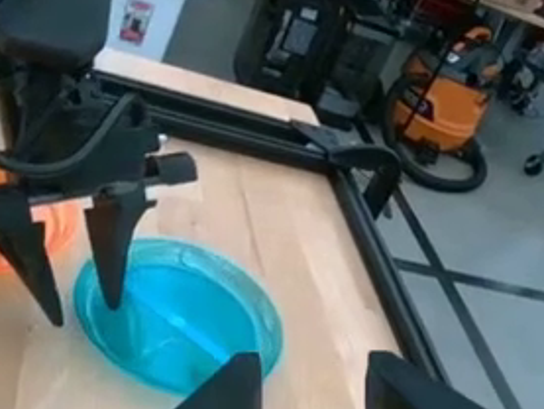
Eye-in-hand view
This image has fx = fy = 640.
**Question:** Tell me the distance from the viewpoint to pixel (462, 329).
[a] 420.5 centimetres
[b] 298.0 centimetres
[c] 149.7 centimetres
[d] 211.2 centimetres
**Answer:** [d]

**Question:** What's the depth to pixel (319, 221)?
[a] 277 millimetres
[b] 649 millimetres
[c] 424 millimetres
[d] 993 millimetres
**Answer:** [b]

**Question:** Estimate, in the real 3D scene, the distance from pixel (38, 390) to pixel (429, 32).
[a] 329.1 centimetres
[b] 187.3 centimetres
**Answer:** [a]

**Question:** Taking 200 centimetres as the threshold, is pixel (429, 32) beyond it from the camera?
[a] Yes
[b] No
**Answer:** [a]

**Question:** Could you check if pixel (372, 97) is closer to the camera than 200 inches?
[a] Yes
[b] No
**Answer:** [a]

